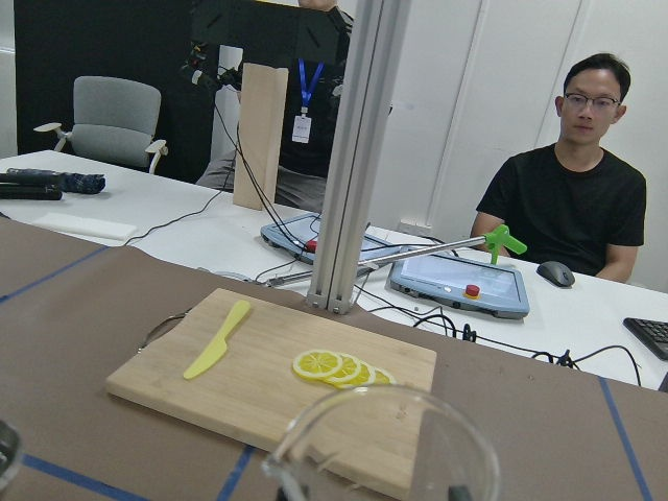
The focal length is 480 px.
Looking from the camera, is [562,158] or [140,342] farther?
[562,158]

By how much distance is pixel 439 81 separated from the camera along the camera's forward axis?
236.9cm

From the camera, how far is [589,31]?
7.062ft

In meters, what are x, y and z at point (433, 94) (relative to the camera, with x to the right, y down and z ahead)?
(0.489, -0.767, 2.397)

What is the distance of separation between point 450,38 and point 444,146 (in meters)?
0.511

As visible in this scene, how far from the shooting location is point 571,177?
5.051 feet

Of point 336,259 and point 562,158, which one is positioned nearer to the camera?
point 336,259

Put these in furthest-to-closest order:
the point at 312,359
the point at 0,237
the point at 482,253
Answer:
the point at 482,253 → the point at 0,237 → the point at 312,359

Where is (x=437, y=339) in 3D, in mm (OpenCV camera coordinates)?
(150, 133, 708)

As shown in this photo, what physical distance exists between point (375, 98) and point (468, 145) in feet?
6.456

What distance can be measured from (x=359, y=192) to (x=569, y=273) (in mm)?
835

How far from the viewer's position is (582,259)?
1.564m

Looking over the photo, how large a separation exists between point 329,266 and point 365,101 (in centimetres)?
23.3

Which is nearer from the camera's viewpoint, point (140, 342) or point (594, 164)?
point (140, 342)

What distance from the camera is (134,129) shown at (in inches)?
99.78

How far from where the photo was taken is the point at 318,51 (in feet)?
3.946

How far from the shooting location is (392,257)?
1.091m

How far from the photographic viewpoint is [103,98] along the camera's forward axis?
2.471 m

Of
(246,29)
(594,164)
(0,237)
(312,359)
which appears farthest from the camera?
(594,164)

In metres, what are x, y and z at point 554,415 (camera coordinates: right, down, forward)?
(0.269, 0.205, 0.591)

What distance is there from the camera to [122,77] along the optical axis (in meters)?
2.553

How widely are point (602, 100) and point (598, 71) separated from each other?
0.088 meters

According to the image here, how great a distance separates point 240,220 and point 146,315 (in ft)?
2.196
